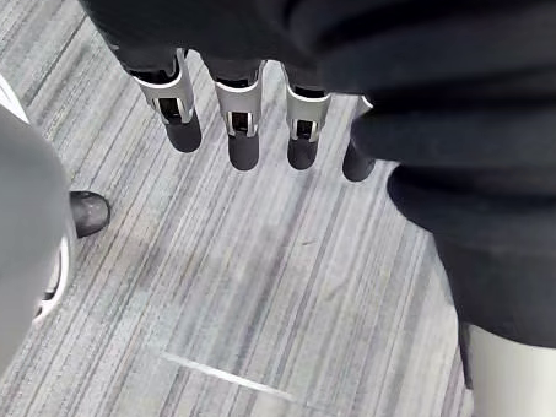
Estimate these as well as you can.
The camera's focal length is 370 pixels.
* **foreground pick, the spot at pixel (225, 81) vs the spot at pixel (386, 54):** The spot at pixel (386, 54).
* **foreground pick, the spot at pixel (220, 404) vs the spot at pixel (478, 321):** The spot at pixel (478, 321).
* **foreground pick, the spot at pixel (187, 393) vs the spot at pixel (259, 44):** The spot at pixel (259, 44).
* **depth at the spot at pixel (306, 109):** 16.2 cm.
